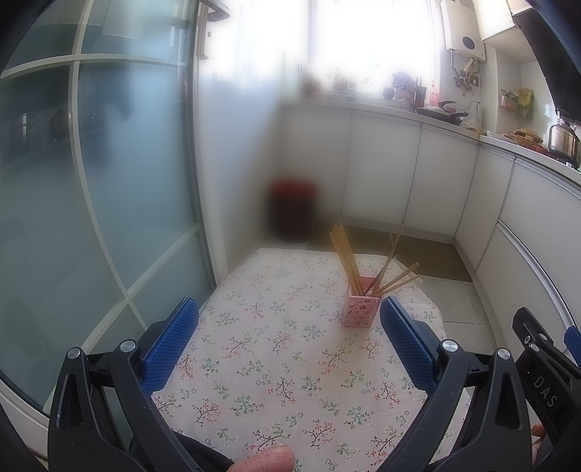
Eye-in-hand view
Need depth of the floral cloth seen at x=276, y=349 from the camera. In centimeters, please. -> around 43.0 centimeters
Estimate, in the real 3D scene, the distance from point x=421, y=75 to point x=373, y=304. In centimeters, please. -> around 187.2 centimeters
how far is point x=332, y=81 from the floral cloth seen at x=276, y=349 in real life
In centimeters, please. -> around 182.9 centimeters
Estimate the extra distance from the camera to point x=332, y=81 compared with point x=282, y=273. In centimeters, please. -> around 80.7 centimeters
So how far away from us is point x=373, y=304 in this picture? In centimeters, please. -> around 43.6 centimeters
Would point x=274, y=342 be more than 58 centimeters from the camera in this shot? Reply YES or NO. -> NO
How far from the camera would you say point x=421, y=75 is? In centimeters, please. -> around 122.3 centimeters
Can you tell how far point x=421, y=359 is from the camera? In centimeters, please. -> around 6.2 centimeters
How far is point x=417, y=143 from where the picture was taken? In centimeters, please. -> around 103.0 centimeters
